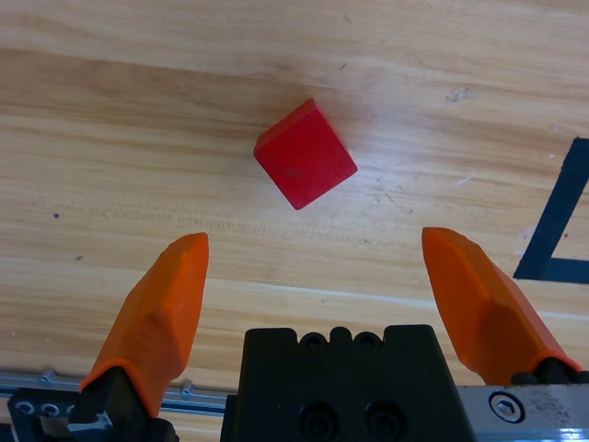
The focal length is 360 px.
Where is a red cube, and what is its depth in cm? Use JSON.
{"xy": [306, 155], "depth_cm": 18.3}
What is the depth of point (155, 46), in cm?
19.9
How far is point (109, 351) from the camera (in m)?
0.083
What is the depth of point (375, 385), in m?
0.067
